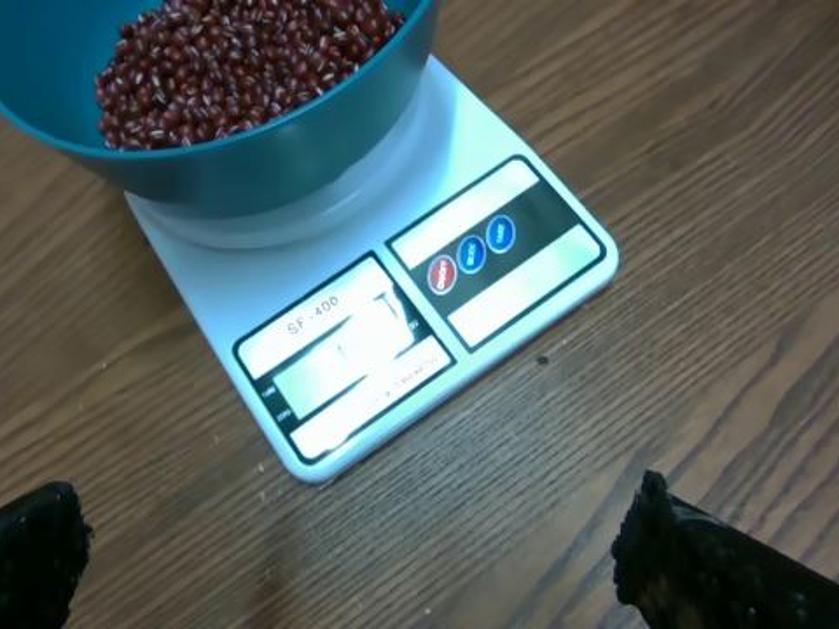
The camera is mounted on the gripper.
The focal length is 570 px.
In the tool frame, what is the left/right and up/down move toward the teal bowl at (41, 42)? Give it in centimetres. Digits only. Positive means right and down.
(-12.4, -7.2)
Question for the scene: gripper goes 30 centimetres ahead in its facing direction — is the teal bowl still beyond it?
No
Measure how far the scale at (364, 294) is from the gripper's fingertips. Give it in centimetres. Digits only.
13.4
